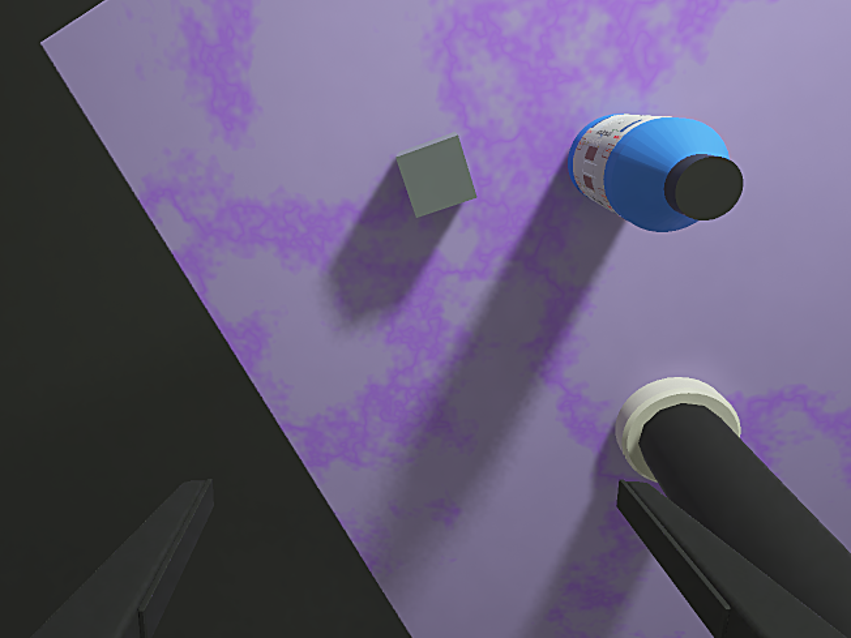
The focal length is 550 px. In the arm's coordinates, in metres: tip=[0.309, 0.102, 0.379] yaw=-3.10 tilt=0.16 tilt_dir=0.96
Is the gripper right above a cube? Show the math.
Cube: at (436, 175)
Going straight down, the gripper lands at: (424, 205)
Offset right in the picture: about 0.006 m
Offset up in the picture: about 0.028 m
Picture right, in the arm's axes = (cos(yaw), sin(yaw)) = (cos(-3.10), sin(-3.10)) = (-0.999, -0.042)
Picture up, in the arm's axes = (-sin(yaw), cos(yaw)) = (0.042, -0.999)
Move = offset right * picture right + offset up * picture up = 0.006 * (-0.999, -0.042) + 0.028 * (0.042, -0.999) = (-0.005, -0.028) m
New position = tip + move = (0.309, 0.102) + (-0.005, -0.028) = (0.304, 0.074) m
Length of the move = sqrt((-0.005)^2 + (-0.028)^2) = 0.028 m
Lined up (within 0.02 m)? 0.028 >= 0.02, so no
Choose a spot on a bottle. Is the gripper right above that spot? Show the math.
Bottle: at (655, 170)
Going straight down, the gripper lands at: (424, 205)
Offset right in the picture: about 0.114 m
Offset up in the picture: about 0.043 m
Picture right, in the arm's axes = (cos(yaw), sin(yaw)) = (cos(-3.10), sin(-3.10)) = (-0.999, -0.042)
Picture up, in the arm's axes = (-sin(yaw), cos(yaw)) = (0.042, -0.999)
Move = offset right * picture right + offset up * picture up = 0.114 * (-0.999, -0.042) + 0.043 * (0.042, -0.999) = (-0.112, -0.048) m
New position = tip + move = (0.309, 0.102) + (-0.112, -0.048) = (0.197, 0.054) m
Length of the move = sqrt((-0.112)^2 + (-0.048)^2) = 0.122 m
Lined up (within 0.02 m)? 0.122 >= 0.02, so no
